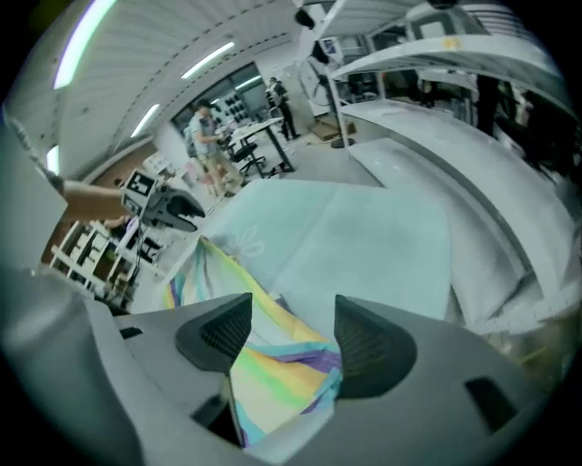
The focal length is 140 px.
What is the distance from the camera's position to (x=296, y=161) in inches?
84.67

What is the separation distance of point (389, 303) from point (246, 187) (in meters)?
0.550

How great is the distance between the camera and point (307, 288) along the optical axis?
0.676 feet

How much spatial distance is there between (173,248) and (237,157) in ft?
6.763

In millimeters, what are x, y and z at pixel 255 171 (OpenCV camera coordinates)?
(-705, -1134, 2522)

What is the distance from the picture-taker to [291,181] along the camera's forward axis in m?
0.420

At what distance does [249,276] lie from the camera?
24.8 cm

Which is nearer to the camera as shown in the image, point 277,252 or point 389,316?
point 389,316

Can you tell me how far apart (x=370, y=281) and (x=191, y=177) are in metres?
6.008

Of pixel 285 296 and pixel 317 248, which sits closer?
pixel 285 296

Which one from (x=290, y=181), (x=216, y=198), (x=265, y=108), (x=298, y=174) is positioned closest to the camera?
(x=290, y=181)

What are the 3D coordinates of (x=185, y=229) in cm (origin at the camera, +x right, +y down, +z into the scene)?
(-25.1, 0.0, 27.5)

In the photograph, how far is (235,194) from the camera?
221.9 centimetres

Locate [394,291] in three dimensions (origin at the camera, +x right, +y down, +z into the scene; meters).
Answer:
(0.139, 0.085, 0.153)

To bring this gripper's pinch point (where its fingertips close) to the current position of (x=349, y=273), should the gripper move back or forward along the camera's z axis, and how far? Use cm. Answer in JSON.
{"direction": "forward", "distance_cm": 8.9}

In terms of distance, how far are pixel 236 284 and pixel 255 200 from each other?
27.3 centimetres

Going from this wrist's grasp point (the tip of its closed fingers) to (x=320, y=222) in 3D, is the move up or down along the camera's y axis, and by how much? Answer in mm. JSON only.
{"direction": "up", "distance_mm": 68}

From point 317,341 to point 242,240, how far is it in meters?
0.272

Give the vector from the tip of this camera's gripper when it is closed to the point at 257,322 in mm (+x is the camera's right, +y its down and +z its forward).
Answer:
(-47, 93, 83)

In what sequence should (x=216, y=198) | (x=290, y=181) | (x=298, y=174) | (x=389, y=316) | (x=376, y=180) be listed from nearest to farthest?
1. (x=389, y=316)
2. (x=290, y=181)
3. (x=376, y=180)
4. (x=298, y=174)
5. (x=216, y=198)

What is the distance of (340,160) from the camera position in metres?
1.682

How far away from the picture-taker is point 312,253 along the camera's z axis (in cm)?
24.2

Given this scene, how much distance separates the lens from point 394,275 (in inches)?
6.53

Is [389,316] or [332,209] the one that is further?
[332,209]

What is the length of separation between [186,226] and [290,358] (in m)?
0.330

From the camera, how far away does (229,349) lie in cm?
6.2

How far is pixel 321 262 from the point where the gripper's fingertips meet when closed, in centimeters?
13.1
